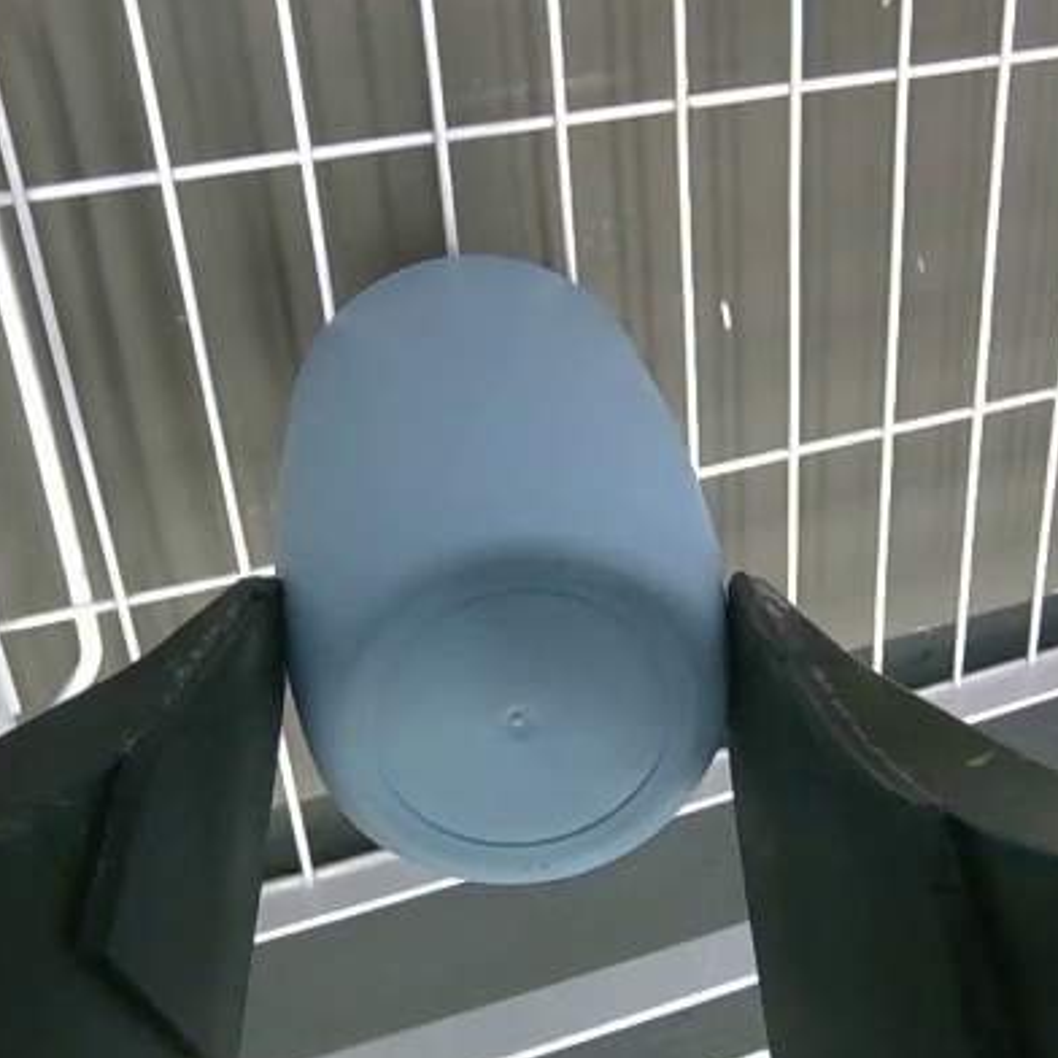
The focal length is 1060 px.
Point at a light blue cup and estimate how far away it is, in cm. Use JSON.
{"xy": [487, 538], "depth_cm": 12.1}
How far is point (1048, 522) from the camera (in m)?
0.342
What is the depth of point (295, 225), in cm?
24.8
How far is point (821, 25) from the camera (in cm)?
26.8
